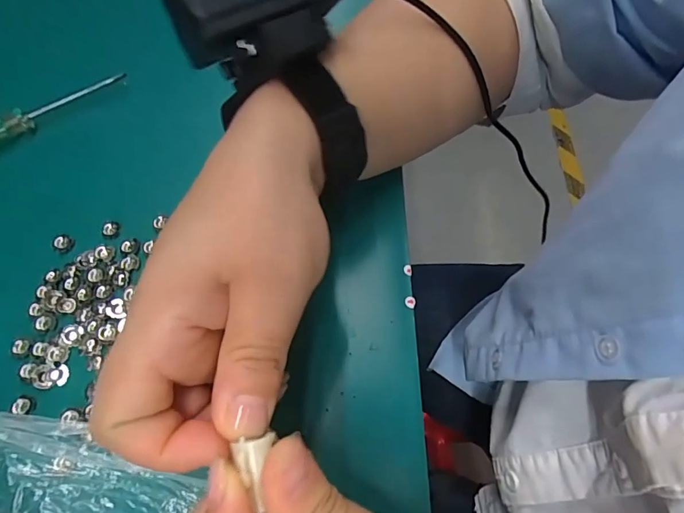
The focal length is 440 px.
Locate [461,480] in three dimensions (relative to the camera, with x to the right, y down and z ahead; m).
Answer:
(0.174, 0.327, 0.642)

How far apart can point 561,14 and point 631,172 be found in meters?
0.10

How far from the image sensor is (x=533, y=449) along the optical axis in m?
0.25

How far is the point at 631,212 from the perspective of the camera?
7.20 inches

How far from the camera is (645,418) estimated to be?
171 millimetres

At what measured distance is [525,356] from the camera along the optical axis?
243 mm

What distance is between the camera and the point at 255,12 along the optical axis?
16.1cm

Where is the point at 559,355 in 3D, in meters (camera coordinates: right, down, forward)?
(0.107, 0.049, 0.217)

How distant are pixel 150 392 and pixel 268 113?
0.11m

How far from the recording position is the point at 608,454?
0.697ft

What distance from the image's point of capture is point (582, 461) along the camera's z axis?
228mm

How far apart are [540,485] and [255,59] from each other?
259mm

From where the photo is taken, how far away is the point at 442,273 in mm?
493

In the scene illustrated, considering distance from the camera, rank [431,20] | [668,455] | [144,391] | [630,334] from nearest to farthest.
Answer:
[144,391] → [668,455] → [630,334] → [431,20]

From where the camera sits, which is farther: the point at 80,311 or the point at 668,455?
the point at 80,311

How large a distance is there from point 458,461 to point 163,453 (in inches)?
25.06

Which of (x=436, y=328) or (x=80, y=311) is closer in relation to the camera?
(x=80, y=311)

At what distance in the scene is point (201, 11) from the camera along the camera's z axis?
15.4 centimetres

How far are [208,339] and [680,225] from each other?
17.3 cm

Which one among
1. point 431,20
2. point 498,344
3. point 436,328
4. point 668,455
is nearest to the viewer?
point 668,455

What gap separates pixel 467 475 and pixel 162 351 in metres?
0.64

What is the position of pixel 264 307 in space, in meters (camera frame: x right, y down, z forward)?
(-0.025, 0.017, 0.142)

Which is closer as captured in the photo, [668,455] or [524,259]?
[668,455]
